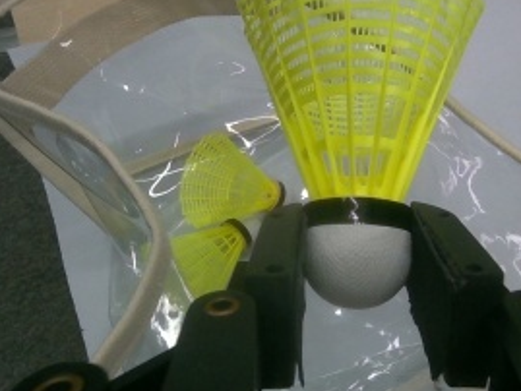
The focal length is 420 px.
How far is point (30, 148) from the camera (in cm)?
23.1
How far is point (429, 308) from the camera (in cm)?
8.7
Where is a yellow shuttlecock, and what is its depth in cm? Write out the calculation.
Location: (225, 188)
Edge pixels: (218, 135), (237, 218)
Size in the image = √((237 - 218)² + (218 - 135)²) = 85 px
Real size ≈ 6.0 cm
Distance = focal length · real size / size in the image = 420 · 6.0 / 85 = 29.6 cm
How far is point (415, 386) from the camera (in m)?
0.298
